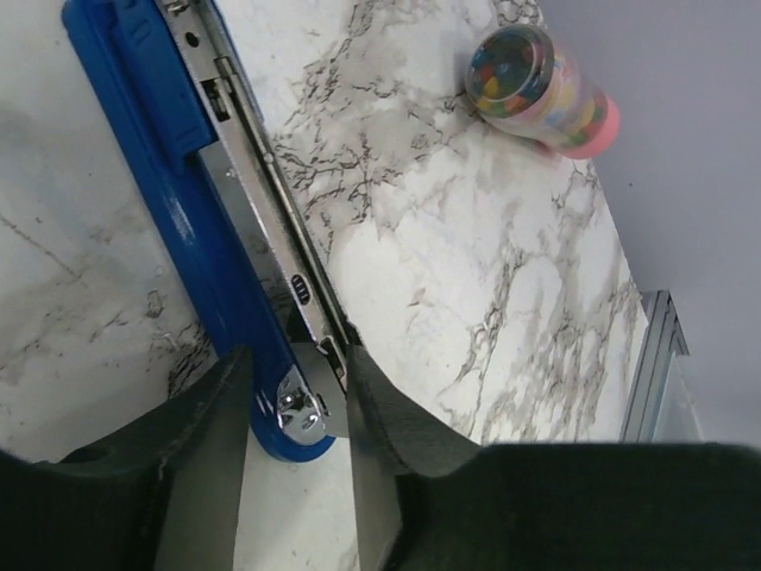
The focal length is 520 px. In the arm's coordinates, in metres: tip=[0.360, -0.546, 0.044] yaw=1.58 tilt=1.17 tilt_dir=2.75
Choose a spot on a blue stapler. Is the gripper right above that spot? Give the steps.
Blue stapler: pixel (155, 46)
Going straight down, the gripper lands at: (273, 357)
Offset right in the image ≈ -0.047 m
Offset up in the image ≈ 0.075 m
Image right, in the arm's axes = (cos(yaw), sin(yaw)) = (cos(1.58), sin(1.58)) = (-0.009, 1.000)
Image up, in the arm's axes = (-sin(yaw), cos(yaw)) = (-1.000, -0.009)
Move = offset right × image right + offset up × image up = -0.047 × (-0.009, 1.000) + 0.075 × (-1.000, -0.009) = (-0.075, -0.048) m
New position = tip + move = (0.360, -0.546) + (-0.075, -0.048) = (0.285, -0.594) m
Length of the move = √((-0.075)² + (-0.048)²) = 0.089 m
Lined up (within 0.02 m)? 0.089 ≥ 0.02, so no
